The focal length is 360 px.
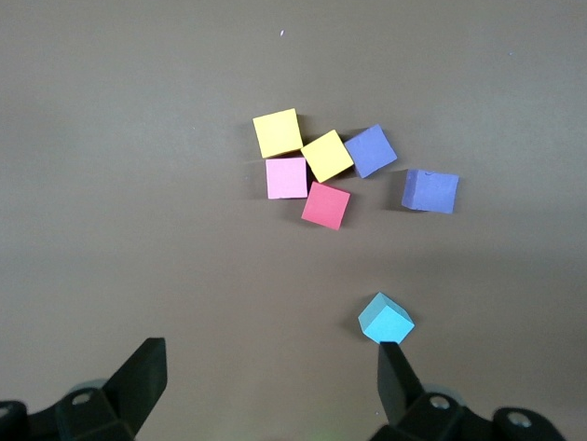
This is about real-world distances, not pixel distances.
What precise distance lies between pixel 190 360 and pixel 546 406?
66.1 centimetres

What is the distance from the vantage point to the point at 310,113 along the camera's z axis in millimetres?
590

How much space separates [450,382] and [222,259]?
472mm

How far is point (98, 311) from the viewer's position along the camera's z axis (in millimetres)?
658

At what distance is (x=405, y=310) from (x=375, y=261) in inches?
4.21

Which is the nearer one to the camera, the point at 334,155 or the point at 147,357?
the point at 147,357

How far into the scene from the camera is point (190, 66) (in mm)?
585

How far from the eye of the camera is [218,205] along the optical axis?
619 mm

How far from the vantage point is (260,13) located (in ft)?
1.87

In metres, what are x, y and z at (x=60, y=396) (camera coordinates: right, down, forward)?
(-0.449, 0.339, 0.688)

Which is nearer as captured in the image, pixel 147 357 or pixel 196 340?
pixel 147 357

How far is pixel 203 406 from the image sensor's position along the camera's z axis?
68.0cm

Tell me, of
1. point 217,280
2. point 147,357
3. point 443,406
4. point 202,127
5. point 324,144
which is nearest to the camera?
point 443,406

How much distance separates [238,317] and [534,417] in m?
0.59

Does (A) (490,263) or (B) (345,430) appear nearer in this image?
(A) (490,263)

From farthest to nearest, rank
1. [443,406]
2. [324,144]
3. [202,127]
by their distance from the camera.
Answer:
[202,127] → [324,144] → [443,406]

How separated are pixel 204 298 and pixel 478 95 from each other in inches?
22.58

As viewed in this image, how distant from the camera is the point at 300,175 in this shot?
0.54 m

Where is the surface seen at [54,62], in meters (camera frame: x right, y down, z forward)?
(-0.392, -0.260, 0.592)

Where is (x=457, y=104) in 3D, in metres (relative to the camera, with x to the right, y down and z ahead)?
(0.263, -0.186, 0.578)

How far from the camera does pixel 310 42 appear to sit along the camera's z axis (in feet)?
1.88

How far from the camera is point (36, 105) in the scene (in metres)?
0.60

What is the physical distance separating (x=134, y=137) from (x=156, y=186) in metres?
0.09
